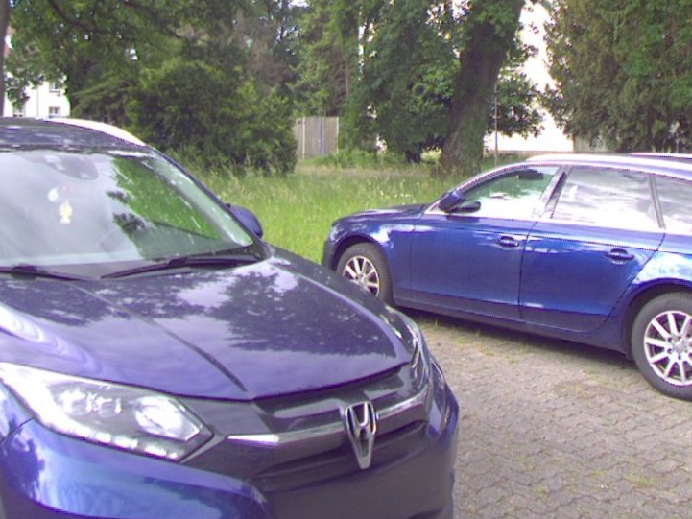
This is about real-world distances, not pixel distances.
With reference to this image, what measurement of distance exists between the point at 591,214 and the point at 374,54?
63.9 feet

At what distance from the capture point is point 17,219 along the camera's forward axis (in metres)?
5.30

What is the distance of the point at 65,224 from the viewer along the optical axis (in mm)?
4682

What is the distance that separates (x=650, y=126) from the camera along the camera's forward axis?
4030cm

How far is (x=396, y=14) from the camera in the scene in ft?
72.3

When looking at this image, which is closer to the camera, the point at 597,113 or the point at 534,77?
the point at 597,113

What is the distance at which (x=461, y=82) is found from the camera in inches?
1025

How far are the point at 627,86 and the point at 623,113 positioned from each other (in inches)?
46.6

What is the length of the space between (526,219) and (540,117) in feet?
136

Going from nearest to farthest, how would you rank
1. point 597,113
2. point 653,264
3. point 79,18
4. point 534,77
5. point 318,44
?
point 653,264
point 79,18
point 597,113
point 534,77
point 318,44

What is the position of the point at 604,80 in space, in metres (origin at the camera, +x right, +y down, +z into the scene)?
(11.80, -7.98, 43.76)

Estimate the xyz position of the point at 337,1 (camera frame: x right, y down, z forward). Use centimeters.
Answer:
(-26, -764, 2869)

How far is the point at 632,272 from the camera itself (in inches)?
248

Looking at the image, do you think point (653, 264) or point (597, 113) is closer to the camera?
point (653, 264)

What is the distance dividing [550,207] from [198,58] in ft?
74.9

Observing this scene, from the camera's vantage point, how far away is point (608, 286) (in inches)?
253

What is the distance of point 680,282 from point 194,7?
21732mm

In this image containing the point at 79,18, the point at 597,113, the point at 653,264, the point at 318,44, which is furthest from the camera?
the point at 318,44

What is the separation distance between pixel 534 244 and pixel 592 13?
39044mm

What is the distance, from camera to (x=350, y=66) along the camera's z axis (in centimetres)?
2611

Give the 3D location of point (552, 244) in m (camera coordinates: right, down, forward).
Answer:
(1.42, -0.12, 6.69)

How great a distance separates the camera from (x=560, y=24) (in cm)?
4529

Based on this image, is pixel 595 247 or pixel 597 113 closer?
pixel 595 247
